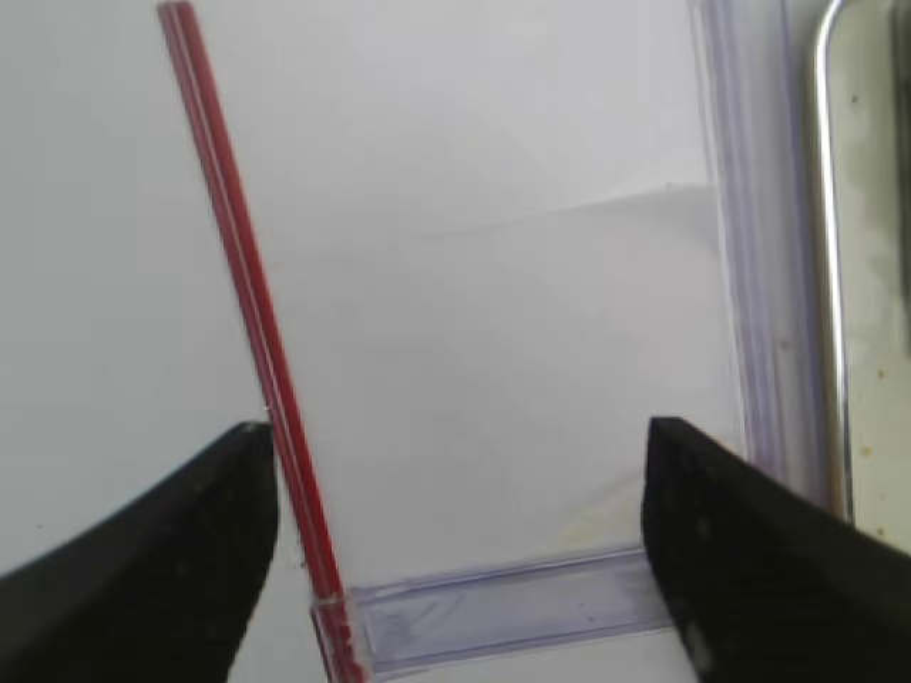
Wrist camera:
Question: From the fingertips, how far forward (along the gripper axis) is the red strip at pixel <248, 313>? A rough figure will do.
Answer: 12 cm

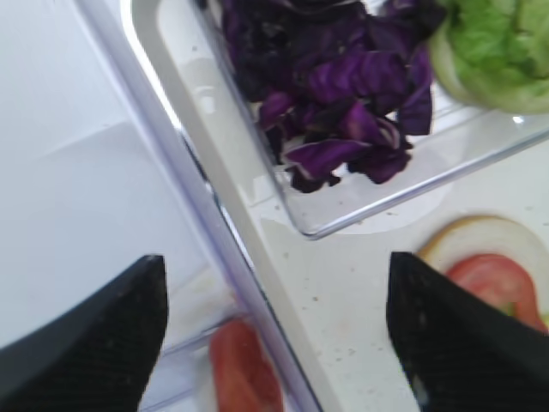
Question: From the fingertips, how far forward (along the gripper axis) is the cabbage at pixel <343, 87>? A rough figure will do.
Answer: 10 cm

